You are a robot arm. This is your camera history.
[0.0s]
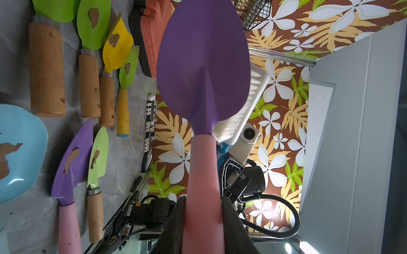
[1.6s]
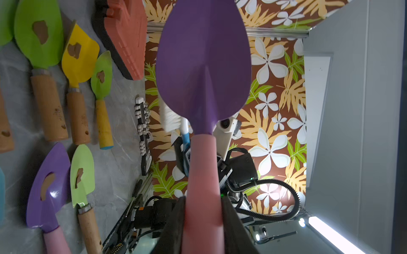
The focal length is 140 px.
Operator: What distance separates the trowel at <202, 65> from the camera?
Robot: 10.5 cm
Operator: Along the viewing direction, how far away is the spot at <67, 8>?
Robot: 24.1 cm
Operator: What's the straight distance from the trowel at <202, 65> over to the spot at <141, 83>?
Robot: 62.6 cm
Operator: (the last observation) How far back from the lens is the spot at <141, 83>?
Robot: 64.9 cm
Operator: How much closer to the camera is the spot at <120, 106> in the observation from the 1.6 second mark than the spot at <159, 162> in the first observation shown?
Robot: 36.1 cm
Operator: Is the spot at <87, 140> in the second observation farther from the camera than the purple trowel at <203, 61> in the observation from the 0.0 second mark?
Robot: yep
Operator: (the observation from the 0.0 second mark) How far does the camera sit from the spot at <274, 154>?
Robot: 86.9 cm
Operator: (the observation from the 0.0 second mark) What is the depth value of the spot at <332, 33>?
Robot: 66.5 cm
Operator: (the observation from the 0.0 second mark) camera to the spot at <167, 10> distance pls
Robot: 46.5 cm
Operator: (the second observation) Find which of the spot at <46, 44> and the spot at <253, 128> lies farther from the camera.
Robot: the spot at <253, 128>
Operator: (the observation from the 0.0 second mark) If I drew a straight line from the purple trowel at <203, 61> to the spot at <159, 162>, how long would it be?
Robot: 76.5 cm
